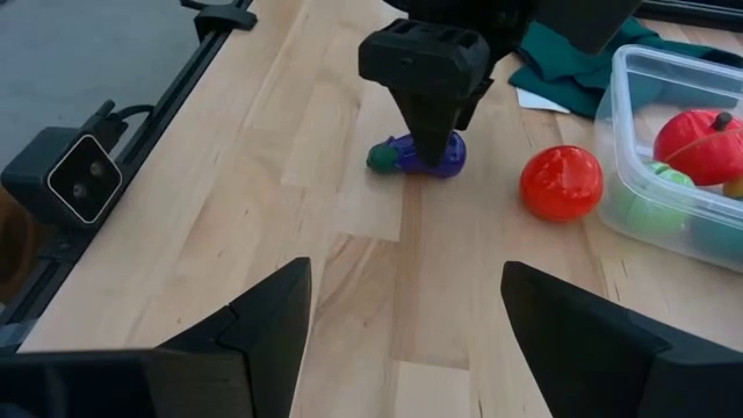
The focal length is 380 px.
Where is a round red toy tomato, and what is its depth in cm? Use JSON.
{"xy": [562, 184], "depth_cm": 25.6}
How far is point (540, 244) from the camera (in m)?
0.27
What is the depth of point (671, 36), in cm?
48.0
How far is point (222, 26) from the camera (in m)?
0.40
